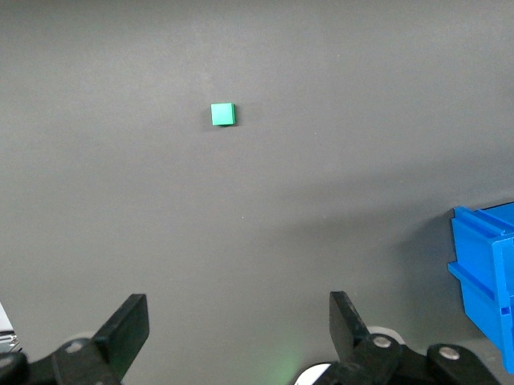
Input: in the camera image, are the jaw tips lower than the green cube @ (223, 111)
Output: Yes.
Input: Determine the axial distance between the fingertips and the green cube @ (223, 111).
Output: 40.1 centimetres.
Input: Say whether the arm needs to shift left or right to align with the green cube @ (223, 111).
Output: Left.
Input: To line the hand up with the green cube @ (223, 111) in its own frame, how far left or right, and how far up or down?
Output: Left: 5.4 centimetres, up: 17.6 centimetres.
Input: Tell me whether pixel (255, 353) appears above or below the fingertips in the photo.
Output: Below.
